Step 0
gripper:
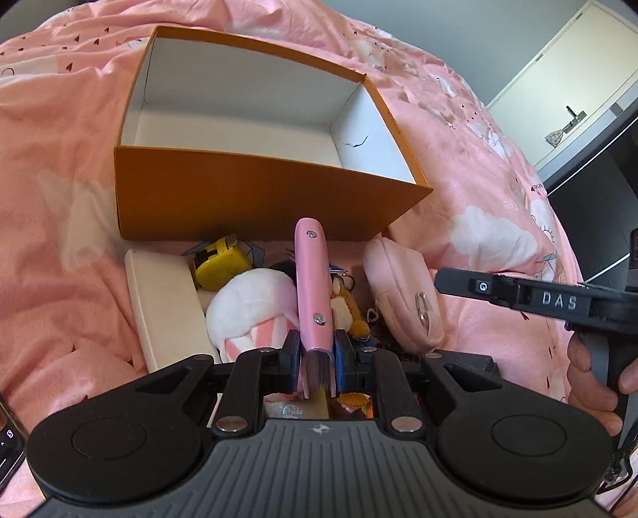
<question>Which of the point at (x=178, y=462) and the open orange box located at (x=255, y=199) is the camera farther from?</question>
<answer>open orange box located at (x=255, y=199)</answer>
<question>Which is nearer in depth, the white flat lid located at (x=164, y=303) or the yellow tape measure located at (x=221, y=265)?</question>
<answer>white flat lid</answer>
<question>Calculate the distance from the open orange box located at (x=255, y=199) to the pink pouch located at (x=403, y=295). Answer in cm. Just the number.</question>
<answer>15.5</answer>
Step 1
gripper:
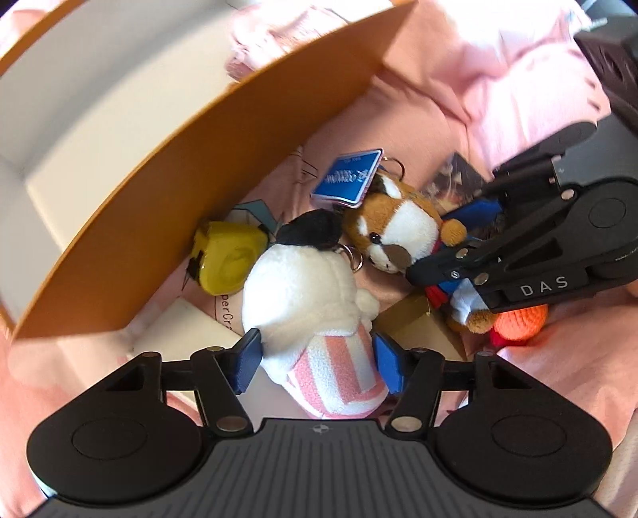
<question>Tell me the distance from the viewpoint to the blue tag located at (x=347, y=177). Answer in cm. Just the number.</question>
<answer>18.4</answer>
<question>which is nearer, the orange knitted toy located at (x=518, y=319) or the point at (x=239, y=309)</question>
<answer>orange knitted toy located at (x=518, y=319)</answer>
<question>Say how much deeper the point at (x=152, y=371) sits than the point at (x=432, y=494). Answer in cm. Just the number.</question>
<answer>3.7</answer>
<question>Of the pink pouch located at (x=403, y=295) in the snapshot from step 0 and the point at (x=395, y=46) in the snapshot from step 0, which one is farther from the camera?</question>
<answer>point at (x=395, y=46) in the snapshot from step 0</answer>
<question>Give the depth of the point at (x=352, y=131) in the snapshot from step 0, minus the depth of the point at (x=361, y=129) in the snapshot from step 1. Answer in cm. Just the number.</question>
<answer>16.9</answer>
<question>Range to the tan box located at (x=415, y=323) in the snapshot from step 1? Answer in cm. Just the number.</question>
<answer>18.1</answer>
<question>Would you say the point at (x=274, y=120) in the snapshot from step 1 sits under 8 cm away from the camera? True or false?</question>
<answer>false</answer>
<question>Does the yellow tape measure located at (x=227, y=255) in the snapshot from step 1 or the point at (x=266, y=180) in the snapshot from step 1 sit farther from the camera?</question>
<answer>point at (x=266, y=180) in the snapshot from step 1</answer>
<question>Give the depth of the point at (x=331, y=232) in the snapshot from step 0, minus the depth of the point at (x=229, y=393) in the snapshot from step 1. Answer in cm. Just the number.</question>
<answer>25.4</answer>
